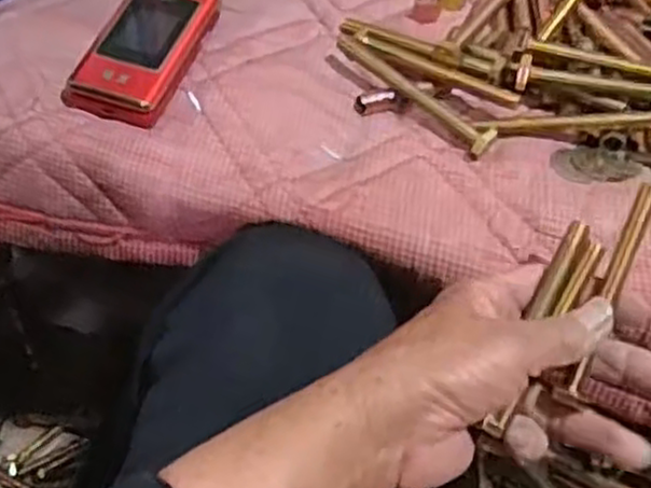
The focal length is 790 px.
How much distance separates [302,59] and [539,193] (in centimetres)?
15.9

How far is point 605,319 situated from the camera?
36.1cm

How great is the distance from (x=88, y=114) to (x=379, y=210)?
177 mm

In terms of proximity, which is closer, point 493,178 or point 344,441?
point 344,441

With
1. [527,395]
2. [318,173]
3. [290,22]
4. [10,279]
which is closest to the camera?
[527,395]

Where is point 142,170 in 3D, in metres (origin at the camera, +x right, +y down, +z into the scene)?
(-0.102, -0.041, 0.435)

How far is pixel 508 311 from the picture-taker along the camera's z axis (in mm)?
370

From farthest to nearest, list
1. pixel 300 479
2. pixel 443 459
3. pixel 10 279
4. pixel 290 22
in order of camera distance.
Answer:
pixel 10 279, pixel 290 22, pixel 443 459, pixel 300 479

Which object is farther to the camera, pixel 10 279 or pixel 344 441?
pixel 10 279

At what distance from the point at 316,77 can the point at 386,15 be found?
3.04 inches

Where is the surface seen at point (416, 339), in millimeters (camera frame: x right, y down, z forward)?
(37, 39, 334)

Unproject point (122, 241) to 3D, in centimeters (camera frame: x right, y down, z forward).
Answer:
(-12.2, -0.1, 46.4)

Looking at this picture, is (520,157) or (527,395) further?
(520,157)

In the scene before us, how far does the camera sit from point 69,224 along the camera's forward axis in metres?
0.459

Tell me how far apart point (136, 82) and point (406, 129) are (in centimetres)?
15.5

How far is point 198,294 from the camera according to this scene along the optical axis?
397 millimetres

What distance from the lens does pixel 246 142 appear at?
0.435 meters

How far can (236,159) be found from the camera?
42.9 centimetres

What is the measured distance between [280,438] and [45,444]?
59.1 cm

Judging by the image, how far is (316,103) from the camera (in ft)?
1.499

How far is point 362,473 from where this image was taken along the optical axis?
0.320m

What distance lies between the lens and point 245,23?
0.496m

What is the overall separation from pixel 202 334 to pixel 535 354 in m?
0.151
